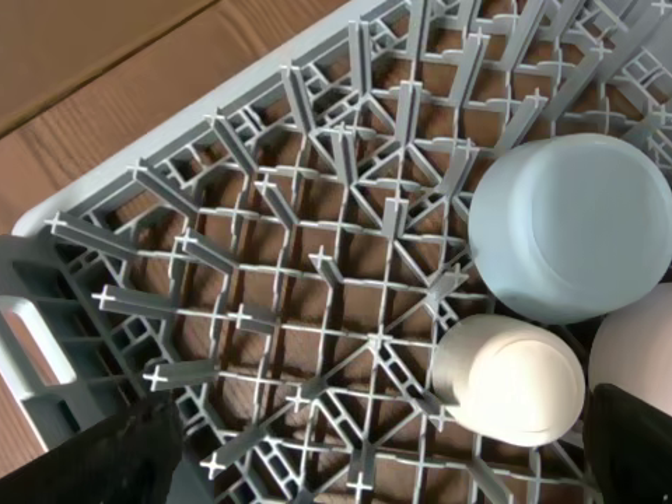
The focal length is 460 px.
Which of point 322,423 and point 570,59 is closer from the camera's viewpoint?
point 322,423

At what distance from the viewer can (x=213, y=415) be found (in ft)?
1.049

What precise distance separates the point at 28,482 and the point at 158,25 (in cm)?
42.0

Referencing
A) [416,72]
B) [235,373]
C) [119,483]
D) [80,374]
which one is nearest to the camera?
[119,483]

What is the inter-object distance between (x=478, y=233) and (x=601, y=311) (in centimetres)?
8.2

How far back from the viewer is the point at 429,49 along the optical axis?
14.40 inches

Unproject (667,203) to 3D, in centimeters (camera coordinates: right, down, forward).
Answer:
(18.4, -2.7, 23.6)

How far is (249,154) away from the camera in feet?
1.138

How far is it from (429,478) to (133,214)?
11.49 inches

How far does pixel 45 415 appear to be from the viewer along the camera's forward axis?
10.03 inches

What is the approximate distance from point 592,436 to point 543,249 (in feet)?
0.561

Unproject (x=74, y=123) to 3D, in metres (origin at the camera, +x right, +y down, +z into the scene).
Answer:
(-0.212, -0.105, 0.388)

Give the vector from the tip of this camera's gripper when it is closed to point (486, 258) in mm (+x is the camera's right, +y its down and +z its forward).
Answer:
(84, -30, 175)

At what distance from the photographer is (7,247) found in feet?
1.015

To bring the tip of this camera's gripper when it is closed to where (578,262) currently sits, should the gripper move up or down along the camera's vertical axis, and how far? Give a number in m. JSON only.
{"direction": "up", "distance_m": 0.028}

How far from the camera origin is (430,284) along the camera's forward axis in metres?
0.316

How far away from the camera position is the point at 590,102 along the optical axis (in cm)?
34.4

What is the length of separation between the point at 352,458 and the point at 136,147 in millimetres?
272

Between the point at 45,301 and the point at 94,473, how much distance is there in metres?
0.273

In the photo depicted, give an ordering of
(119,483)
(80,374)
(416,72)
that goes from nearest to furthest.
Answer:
(119,483) < (80,374) < (416,72)

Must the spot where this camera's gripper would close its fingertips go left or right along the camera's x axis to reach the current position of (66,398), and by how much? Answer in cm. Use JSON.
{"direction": "left", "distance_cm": 15.9}

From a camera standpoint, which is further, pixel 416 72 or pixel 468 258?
pixel 416 72

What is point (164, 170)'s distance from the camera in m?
0.362

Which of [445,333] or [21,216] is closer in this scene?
[445,333]

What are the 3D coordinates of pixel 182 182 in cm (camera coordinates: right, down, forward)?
(-11.6, -5.3, 35.8)

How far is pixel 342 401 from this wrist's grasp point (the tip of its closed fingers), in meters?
0.231

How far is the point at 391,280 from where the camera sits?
33.2cm
